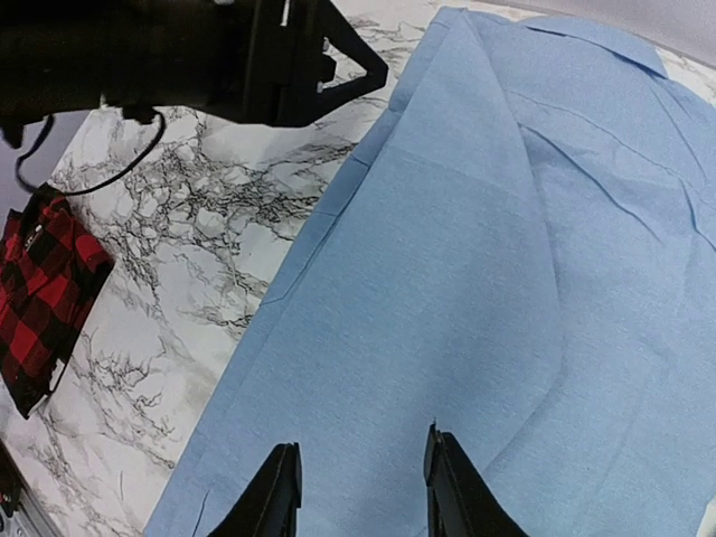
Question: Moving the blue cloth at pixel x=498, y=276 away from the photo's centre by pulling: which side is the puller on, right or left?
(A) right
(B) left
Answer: (A)

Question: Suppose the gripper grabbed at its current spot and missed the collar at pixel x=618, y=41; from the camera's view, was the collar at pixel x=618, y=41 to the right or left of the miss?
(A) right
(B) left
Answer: (A)

